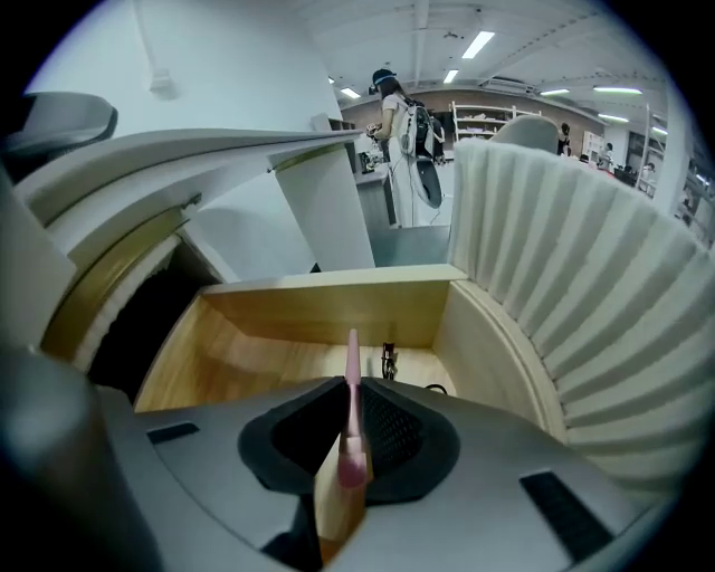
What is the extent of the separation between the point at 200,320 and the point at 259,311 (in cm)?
9.1

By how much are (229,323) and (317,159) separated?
1.687 feet

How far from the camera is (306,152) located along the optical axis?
415 mm

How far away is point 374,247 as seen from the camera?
1.296 meters

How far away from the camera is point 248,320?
0.601ft

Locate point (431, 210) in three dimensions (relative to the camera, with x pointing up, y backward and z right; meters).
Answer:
(0.771, -1.395, 0.717)

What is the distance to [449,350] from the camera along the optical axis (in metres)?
0.120

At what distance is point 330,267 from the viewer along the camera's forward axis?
749 millimetres

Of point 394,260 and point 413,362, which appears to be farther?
point 394,260

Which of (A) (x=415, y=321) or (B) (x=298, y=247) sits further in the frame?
(B) (x=298, y=247)

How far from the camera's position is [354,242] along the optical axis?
2.252 ft

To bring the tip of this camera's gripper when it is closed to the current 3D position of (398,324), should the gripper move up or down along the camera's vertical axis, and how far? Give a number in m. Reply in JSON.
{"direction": "up", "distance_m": 0.028}

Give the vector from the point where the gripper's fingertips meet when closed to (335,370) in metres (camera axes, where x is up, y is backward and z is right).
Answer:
(-0.028, -0.063, -0.013)

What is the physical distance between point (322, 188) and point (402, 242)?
2.913 feet

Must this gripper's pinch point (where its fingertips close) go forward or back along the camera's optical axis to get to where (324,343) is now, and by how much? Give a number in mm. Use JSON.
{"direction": "forward", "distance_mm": 84}

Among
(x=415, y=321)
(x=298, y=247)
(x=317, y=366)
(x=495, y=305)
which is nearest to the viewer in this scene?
(x=495, y=305)

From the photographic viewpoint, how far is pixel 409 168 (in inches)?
45.86

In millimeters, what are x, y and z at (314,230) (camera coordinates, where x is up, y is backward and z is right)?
(240, -613, -152)

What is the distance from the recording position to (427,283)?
97 millimetres

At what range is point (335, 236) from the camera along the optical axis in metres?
0.632

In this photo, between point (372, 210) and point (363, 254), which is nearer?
point (363, 254)

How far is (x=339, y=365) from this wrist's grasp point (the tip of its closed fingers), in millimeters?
70

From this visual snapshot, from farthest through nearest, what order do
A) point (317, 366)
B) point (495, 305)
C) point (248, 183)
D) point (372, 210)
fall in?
point (372, 210) → point (248, 183) → point (317, 366) → point (495, 305)

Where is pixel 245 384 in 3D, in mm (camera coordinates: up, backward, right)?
(-113, -175, -136)

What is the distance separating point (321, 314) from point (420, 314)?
0.266 ft

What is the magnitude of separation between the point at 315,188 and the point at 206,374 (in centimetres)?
56.0

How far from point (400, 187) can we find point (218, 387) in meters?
1.707
